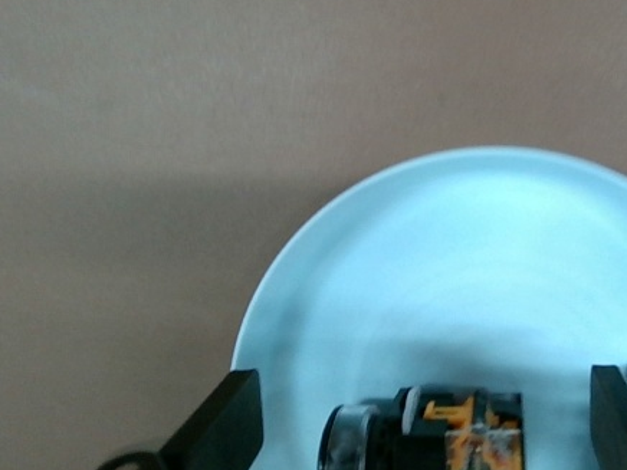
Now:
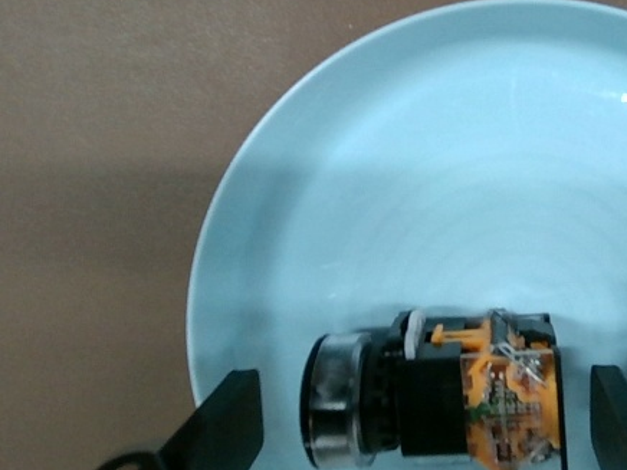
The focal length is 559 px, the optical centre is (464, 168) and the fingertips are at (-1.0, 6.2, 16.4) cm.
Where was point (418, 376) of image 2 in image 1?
[412, 447]
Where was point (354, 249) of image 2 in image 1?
[364, 333]
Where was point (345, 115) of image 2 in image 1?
[361, 226]
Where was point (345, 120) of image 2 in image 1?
[361, 230]
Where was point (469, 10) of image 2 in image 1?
[464, 155]
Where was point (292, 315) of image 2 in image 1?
[312, 386]
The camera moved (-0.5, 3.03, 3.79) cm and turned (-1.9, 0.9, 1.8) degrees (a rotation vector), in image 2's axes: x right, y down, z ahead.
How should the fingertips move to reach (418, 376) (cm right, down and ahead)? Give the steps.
In image 1: (412, 447)
Lens distortion: small
Without the rotation = (412, 447) rotated by (1.9, -0.9, -1.8) degrees = (412, 426)
Disparity in y = 426 − 376 = 50 px
Pixels from centre = 426 − 168 = 258 px
Depth = (focal length × move down − pixels from centre × move ahead) / disparity = (559 × 3.03 − 258 × 3.79) / 50 = (1693.77 − 977.82) / 50 = 715.95 / 50 = 14.3 cm
Right of the camera = (x − centre x) × depth / focal length = (418 − 464) × 14.3 / 559 = -1.2 cm
Down from the camera = (y − centre y) × depth / focal length = (376 − 168) × 14.3 / 559 = 5.3 cm
Offset = (right, down, depth) − fingertips = (-1.2, 5.3, 14.3) − (-1.0, 6.2, 16.4) = (-0.2, -0.9, -2.1) cm
Is that point where the fingertips would close? maybe
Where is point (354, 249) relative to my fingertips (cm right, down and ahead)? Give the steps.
In image 1: (364, 333)
Lens distortion: small
Without the rotation = (364, 333) rotated by (1.9, -0.9, -1.8) degrees = (361, 317)
Disparity in y = 317 − 249 = 68 px
Pixels from centre = 317 − 168 = 149 px
Depth = (focal length × move down − pixels from centre × move ahead) / disparity = (559 × 3.03 − 149 × 3.79) / 68 = (1693.77 − 564.71) / 68 = 1129.06 / 68 = 16.6 cm
Right of the camera = (x − centre x) × depth / focal length = (354 − 464) × 16.6 / 559 = -3.3 cm
Down from the camera = (y − centre y) × depth / focal length = (249 − 168) × 16.6 / 559 = 2.4 cm
Offset = (right, down, depth) − fingertips = (-3.3, 2.4, 16.6) − (-1.0, 6.2, 16.4) = (-2.3, -3.8, 0.2) cm
Is that point where the fingertips would close? no
